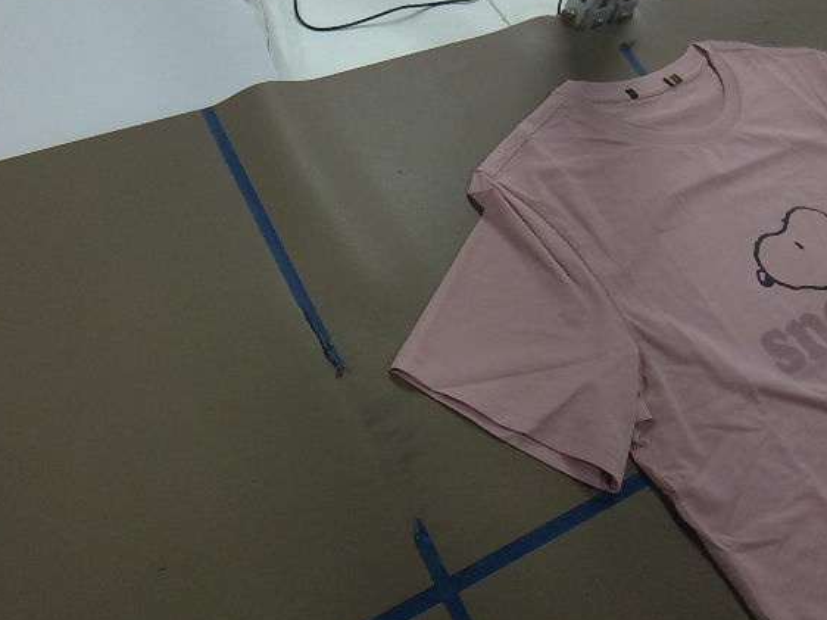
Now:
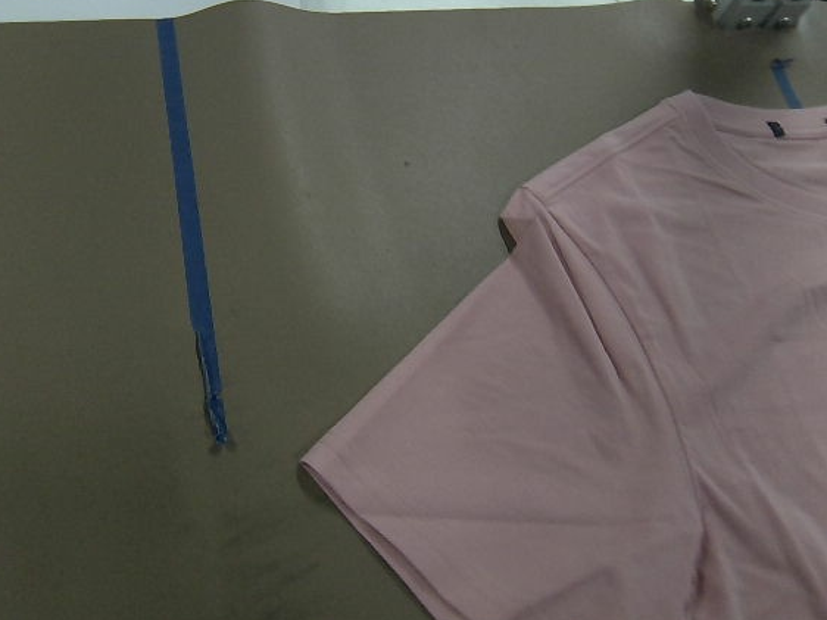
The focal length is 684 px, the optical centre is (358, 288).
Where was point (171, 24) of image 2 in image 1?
[212, 111]
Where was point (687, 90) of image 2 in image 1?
[568, 80]
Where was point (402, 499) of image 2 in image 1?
[458, 376]
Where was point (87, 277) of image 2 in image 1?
[223, 290]
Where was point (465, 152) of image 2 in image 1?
[434, 155]
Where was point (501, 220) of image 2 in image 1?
[469, 195]
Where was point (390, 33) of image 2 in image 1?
[361, 85]
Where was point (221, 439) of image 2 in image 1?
[341, 367]
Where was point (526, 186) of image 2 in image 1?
[479, 169]
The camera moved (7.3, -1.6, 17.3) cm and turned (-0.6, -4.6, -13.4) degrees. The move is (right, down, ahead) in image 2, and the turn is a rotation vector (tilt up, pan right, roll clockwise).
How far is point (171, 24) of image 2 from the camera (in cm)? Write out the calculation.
Same point in image 1: (212, 111)
Lens distortion: small
Corrected for the turn = (212, 111) rotated by (0.6, 4.6, 13.4) degrees = (313, 83)
Shift in x = 313 - 171 = 142 px
Pixels from centre = 313 - 358 = -45 px
Depth = (focal length * move right - pixels from centre * move ahead) / shift = (684 * 7.3 - (-45) * 17.3) / 142 = (4993.2 - (-778.5)) / 142 = 5771.7 / 142 = 40.6 cm
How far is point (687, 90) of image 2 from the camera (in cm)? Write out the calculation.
Same point in image 1: (568, 80)
Lens distortion: small
Corrected for the turn = (568, 80) rotated by (0.6, 4.6, 13.4) degrees = (675, 128)
Shift in y = 128 - 90 = 38 px
Pixels from centre = 128 - 288 = -160 px
Depth = (focal length * move down - pixels from centre * move ahead) / shift = (684 * (-1.6) - (-160) * 17.3) / 38 = (-1094.4 - (-2768)) / 38 = 1673.6 / 38 = 44.0 cm
